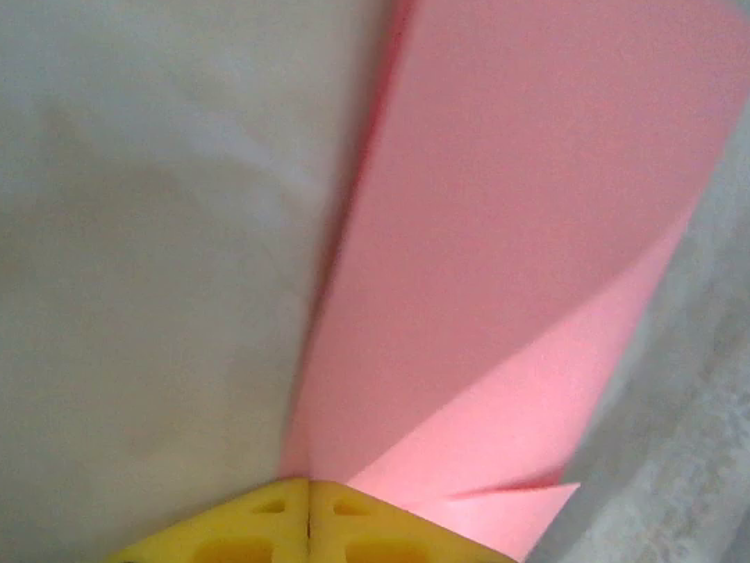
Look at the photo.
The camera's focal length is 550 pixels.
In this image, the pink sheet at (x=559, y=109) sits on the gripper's right.
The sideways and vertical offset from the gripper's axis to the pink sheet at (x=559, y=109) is 5 centimetres to the right and 6 centimetres up.
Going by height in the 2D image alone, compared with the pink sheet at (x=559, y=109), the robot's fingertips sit lower.
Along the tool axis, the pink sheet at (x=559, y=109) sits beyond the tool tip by 4 centimetres.
